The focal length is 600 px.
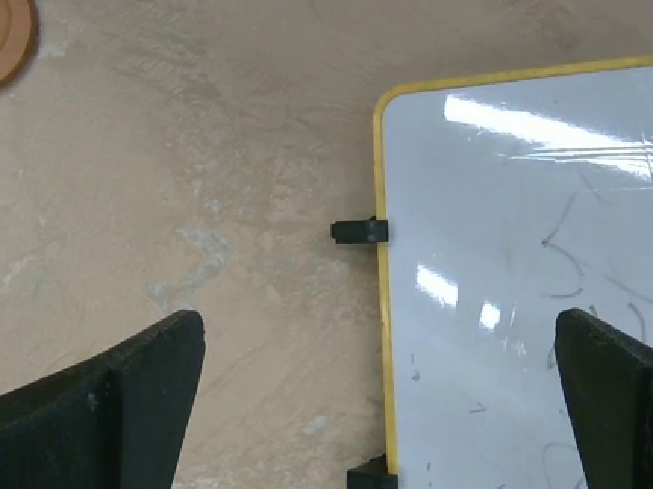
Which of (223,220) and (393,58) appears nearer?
(223,220)

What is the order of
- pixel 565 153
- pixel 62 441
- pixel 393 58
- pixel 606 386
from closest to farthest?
pixel 62 441
pixel 606 386
pixel 565 153
pixel 393 58

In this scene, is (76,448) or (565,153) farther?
(565,153)

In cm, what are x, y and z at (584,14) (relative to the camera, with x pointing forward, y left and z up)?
(41.4, -18.6, 16.6)

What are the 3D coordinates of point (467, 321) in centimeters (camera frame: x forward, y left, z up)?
(32.9, -7.9, -4.3)

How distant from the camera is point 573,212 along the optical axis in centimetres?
30.8

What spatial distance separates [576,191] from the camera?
307 mm

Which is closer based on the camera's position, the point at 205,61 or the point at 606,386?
the point at 606,386

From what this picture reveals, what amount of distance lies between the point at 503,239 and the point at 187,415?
0.741ft

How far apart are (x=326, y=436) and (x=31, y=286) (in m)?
0.188

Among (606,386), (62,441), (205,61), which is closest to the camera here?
(62,441)

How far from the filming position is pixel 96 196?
1.125 ft

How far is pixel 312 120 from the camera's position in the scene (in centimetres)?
37.0

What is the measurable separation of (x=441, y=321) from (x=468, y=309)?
0.056 feet

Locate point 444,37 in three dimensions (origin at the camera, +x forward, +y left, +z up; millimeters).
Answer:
(391, -79, 137)

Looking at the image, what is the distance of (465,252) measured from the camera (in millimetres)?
329

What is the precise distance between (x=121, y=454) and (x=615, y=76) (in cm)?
29.7

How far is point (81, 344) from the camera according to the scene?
33.9 cm

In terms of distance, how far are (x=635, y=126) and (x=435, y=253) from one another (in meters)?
0.125

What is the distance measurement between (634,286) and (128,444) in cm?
27.2

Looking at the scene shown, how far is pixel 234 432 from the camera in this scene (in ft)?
1.159

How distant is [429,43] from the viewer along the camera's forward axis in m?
0.388

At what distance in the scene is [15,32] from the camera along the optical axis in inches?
13.07
